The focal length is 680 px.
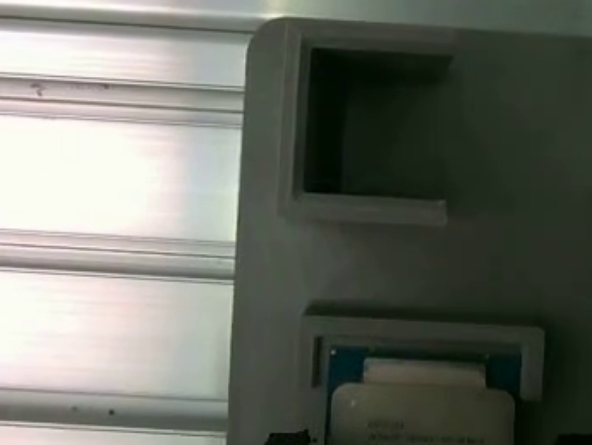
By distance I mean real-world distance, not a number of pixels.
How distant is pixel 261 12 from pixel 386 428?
106 mm

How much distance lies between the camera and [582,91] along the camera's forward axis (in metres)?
0.16

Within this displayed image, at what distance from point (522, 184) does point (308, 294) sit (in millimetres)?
60

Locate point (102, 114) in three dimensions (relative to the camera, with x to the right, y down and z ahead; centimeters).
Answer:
(-4.9, -2.8, 18.0)

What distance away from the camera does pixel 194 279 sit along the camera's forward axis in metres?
0.18

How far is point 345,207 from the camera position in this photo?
12.9 cm

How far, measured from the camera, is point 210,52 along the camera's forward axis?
175mm

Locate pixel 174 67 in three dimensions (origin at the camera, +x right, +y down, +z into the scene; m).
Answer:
(-0.031, -0.039, 0.177)

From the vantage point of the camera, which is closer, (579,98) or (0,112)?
(579,98)

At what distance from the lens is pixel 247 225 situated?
0.563 feet

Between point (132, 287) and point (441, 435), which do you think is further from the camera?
point (132, 287)

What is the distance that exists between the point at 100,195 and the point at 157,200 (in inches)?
0.57

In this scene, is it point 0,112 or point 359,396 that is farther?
point 0,112

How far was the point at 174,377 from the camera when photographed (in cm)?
18.2

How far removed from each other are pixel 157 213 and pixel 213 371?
0.04 meters

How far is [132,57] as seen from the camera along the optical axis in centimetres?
17.8

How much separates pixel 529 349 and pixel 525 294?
0.02 metres

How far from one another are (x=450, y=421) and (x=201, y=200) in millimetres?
82

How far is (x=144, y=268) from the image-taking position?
181mm

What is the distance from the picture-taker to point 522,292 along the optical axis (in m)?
0.16

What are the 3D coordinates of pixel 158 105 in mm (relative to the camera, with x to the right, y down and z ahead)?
(-35, -30, 179)
